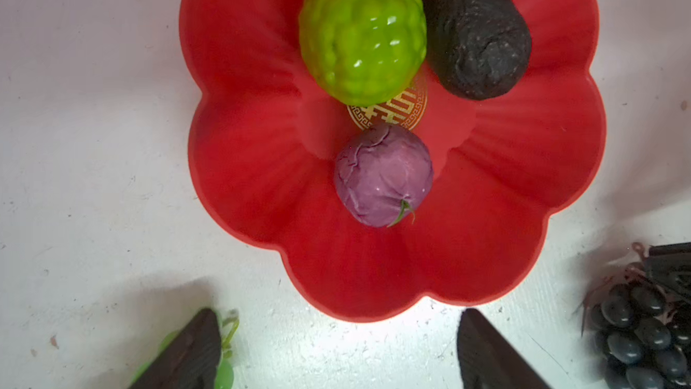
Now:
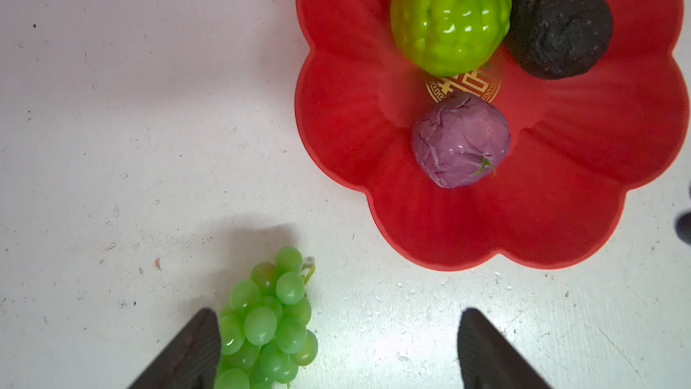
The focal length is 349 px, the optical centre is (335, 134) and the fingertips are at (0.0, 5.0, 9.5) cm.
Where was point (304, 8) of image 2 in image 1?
[190, 43]
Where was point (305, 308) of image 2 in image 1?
[227, 373]
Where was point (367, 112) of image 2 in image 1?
[283, 149]
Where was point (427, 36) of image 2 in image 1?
[336, 70]
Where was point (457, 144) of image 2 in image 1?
[375, 187]
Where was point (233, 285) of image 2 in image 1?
[147, 352]
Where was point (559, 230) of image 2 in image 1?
[486, 261]
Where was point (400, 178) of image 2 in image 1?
[321, 223]
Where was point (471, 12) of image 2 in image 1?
[380, 44]
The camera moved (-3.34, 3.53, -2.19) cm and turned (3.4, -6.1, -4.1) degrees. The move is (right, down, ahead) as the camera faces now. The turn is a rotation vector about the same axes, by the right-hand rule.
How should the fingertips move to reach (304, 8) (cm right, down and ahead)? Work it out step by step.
Match in image 1: (190, 43)
Lens distortion: small
With the camera's turn undone = (190, 43) rotated by (-3.4, 6.1, 4.1) degrees = (239, 59)
Parallax in x = 239 − 304 = -65 px
Pixels from centre = 239 − 335 = -96 px
Depth = (focal length × move right − pixels from centre × move ahead) / parallax = (349 × (-3.34) − (-96) × (-2.19)) / (-65) = (-1165.66 − 210.24) / (-65) = -1375.9 / (-65) = 21.2 cm
Right of the camera ≈ -1.9 cm
Down from the camera ≈ -7.2 cm
From the fingertips = (right, down, depth) − fingertips = (-1.9, -7.2, 21.2) − (0.0, 5.0, 9.5) = (-1.9, -12.2, 11.7) cm
Between the fingers? no
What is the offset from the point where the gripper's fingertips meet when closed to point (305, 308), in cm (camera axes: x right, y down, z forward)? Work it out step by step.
Match in image 1: (227, 373)
Lens distortion: small
With the camera's turn undone = (227, 373) rotated by (-3.4, 6.1, 4.1) degrees = (245, 390)
Parallax in y = 390 − 308 = 82 px
Pixels from centre = 390 − 134 = 256 px
Depth = (focal length × move down − pixels from centre × move ahead) / parallax = (349 × 3.53 − 256 × (-2.19)) / 82 = (1231.97 − (-560.64)) / 82 = 1792.61 / 82 = 21.9 cm
Right of the camera ≈ -1.9 cm
Down from the camera ≈ 10.2 cm
From the fingertips = (right, down, depth) − fingertips = (-1.9, 10.2, 21.9) − (0.0, 5.0, 9.5) = (-1.9, 5.2, 12.4) cm
Between the fingers? no
